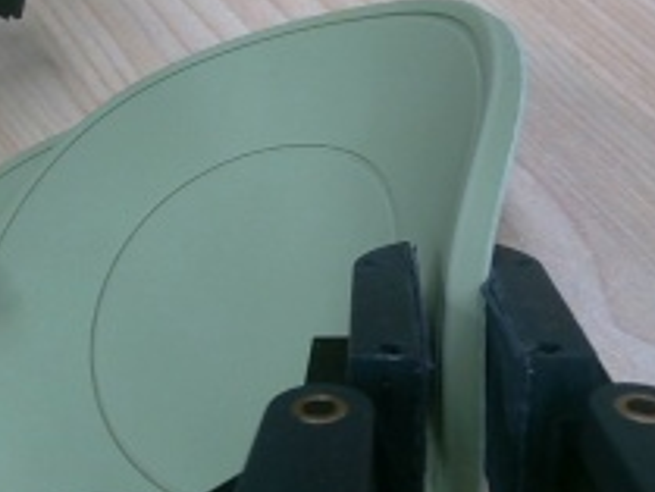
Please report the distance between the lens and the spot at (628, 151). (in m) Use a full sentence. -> The z-distance from the camera to the spot at (628, 151) is 0.166 m.
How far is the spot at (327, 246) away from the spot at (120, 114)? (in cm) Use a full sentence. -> The direct distance between the spot at (327, 246) and the spot at (120, 114) works out to 7.2 cm.
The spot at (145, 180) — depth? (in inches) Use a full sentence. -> The range from the camera to the spot at (145, 180) is 7.0 in.
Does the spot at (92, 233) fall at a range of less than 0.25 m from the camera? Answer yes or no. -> yes
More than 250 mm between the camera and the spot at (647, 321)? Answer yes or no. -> no
